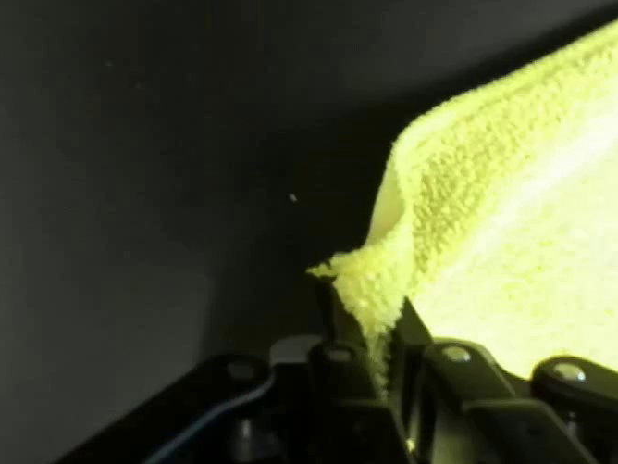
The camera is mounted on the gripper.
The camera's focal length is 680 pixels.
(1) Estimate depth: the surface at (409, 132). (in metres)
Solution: Somewhere near 0.191 metres.
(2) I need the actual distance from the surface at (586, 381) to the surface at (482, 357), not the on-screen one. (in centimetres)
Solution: Close to 1.8 centimetres.
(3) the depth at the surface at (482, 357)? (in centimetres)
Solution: I'd estimate 13.2 centimetres.
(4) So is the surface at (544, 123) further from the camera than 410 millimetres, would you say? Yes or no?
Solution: No
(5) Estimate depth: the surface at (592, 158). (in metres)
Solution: 0.205 metres from the camera.
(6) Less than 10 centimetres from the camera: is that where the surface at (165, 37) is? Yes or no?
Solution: No
